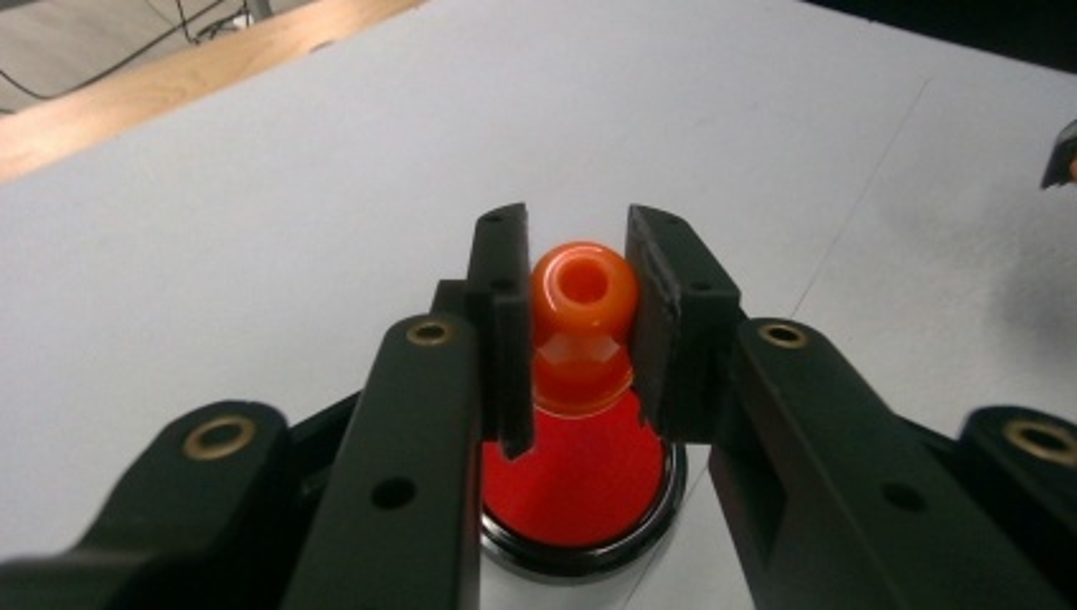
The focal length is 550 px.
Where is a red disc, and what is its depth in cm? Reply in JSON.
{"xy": [570, 496], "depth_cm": 14.6}
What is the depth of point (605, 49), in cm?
33.4
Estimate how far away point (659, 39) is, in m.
0.35
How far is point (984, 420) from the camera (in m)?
0.06
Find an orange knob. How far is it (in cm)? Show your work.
Location: (585, 291)
Endpoints: (584, 242), (584, 415)
Apparent size = 415 - 242 = 173 px
Physical size ≈ 3.2 cm
Depth = focal length * physical size / apparent size = 550 * 3.2 / 173 = 10.2 cm
